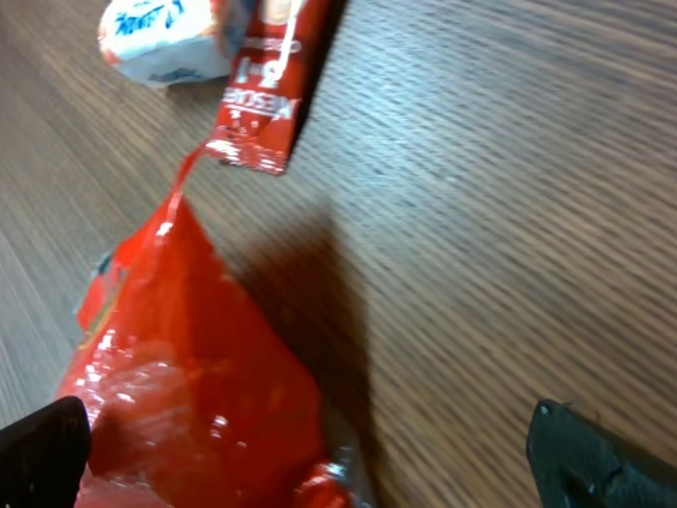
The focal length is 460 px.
Is the packet at (169, 40) left or right of the robot hand?
=> Left
Hand frame: the packet at (169, 40)'s up/down offset from the tool axis?
=> Up by 7.3 cm
Tell me how much farther the gripper must advance to line up with the packet at (169, 40).
=> 8.5 cm
